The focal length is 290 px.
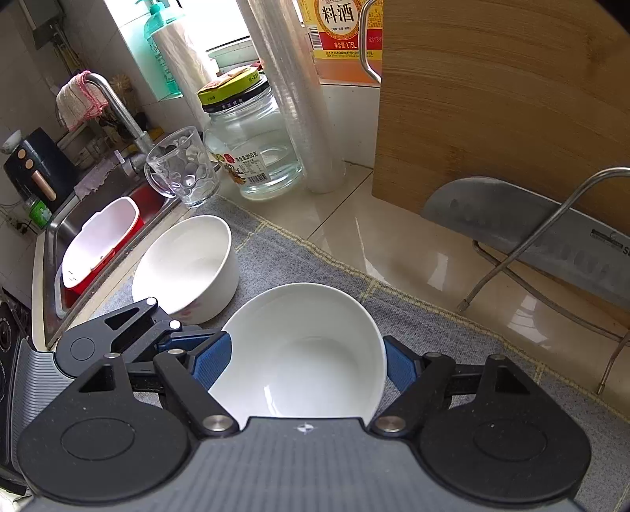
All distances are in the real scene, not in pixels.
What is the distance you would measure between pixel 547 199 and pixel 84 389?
0.706ft

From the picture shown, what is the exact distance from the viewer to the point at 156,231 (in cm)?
39.1

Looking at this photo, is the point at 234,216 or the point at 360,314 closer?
the point at 360,314

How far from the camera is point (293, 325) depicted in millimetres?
169

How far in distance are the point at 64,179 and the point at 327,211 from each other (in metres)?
1.013

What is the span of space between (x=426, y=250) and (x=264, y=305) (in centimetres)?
15.4

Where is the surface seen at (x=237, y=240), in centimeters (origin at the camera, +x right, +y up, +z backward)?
(-7.4, 3.2, -31.4)

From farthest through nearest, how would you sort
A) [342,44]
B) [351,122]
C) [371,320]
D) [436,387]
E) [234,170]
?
[234,170] > [351,122] > [342,44] > [371,320] > [436,387]

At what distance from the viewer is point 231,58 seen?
47.4 cm

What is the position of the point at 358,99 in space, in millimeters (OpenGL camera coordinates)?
(55, 176, -264)

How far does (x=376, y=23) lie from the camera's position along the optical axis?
0.604 ft

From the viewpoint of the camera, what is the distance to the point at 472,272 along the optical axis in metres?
0.214

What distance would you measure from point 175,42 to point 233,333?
14.13 inches

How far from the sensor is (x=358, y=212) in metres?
0.293

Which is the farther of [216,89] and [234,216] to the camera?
[234,216]

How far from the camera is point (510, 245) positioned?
0.150 meters

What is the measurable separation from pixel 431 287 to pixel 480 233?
2.69 inches

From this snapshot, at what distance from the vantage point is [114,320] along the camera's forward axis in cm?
16.6

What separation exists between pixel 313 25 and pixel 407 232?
0.771ft

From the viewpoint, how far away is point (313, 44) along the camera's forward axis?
0.245 meters

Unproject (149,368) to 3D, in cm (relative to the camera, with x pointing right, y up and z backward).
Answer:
(-5.3, -3.4, -8.6)

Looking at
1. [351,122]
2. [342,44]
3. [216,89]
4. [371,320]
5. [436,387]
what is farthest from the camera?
[351,122]

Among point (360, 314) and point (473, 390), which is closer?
point (473, 390)
